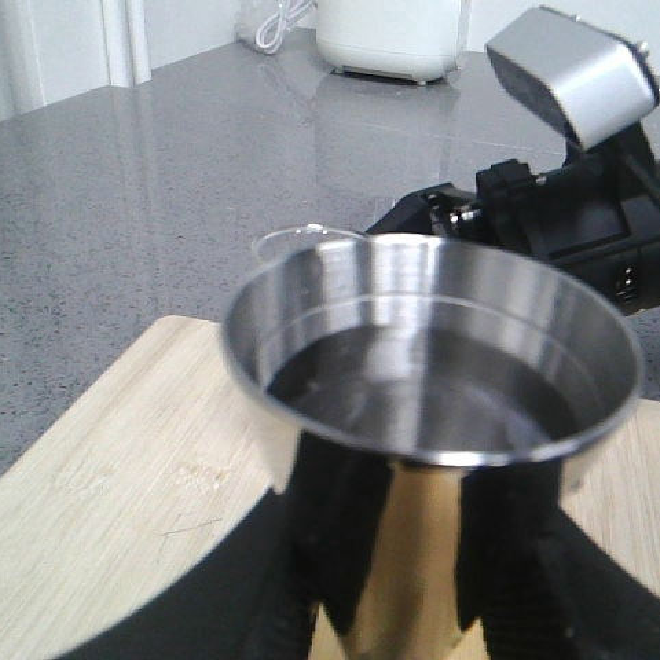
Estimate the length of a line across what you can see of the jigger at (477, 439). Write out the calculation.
Actual size ≈ 3.5 cm
Edges: (267, 461), (617, 426)
Size in pixels = √((617 - 267)² + (461 - 426)²) = 352 px
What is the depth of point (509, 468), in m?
0.060
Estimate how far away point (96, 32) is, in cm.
75.5
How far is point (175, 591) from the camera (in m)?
0.071
